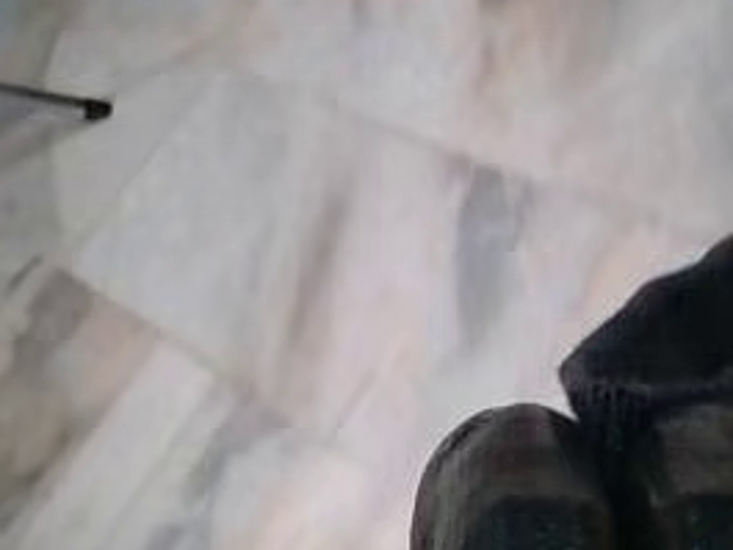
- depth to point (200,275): 1.27 m.
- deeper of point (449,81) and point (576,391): Point (449,81).
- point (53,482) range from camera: 1.30 m.
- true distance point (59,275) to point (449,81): 0.57 m.
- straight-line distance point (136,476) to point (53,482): 0.13 m.
